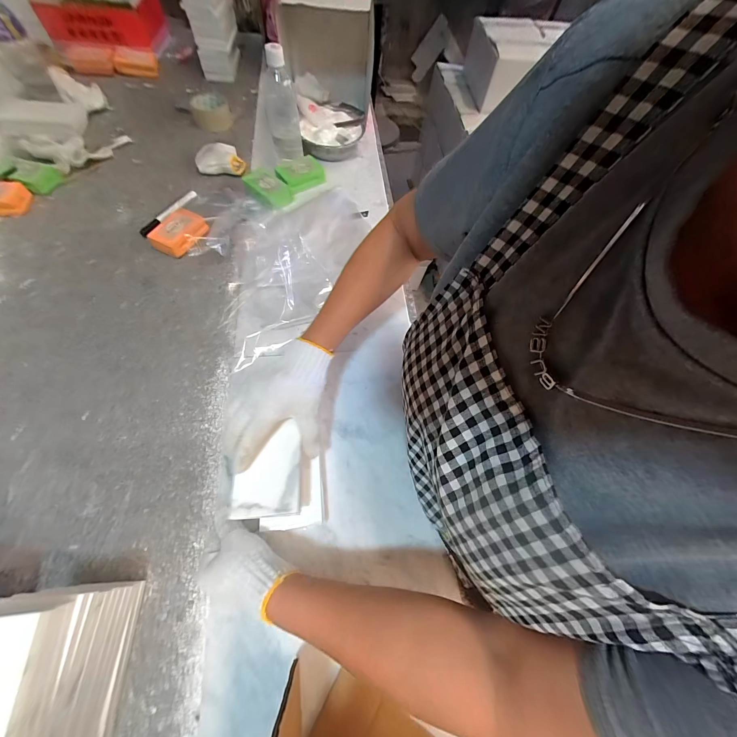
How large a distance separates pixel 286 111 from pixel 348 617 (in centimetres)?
87.3

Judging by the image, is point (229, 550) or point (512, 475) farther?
point (229, 550)

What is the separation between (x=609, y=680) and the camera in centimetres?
16.4

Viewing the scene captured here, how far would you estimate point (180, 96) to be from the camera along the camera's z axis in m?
0.849

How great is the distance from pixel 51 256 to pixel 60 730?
71.5 cm

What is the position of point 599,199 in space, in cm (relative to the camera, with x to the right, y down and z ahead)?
(11.6, -8.5, 15.6)

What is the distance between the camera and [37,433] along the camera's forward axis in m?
0.442

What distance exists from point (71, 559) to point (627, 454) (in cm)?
58.2

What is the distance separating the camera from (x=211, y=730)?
331 millimetres

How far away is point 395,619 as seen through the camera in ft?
0.842

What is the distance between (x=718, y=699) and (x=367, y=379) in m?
0.435

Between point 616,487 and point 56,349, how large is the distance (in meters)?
0.739

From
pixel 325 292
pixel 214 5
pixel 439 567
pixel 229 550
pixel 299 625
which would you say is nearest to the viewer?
pixel 299 625

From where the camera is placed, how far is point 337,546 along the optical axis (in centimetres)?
40.8

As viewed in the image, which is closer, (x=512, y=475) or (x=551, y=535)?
(x=551, y=535)

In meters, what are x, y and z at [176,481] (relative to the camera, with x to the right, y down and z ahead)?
(-0.270, 0.159, 0.439)

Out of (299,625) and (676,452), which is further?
(299,625)

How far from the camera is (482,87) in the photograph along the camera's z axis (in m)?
1.323

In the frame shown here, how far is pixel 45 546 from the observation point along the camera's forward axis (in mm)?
392

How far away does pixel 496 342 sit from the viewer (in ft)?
0.640

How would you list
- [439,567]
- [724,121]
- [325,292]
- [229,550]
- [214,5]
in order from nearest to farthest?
[724,121], [229,550], [439,567], [325,292], [214,5]

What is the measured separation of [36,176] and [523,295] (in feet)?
3.194

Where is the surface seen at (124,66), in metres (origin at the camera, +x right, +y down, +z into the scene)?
(-0.689, -0.853, 0.883)
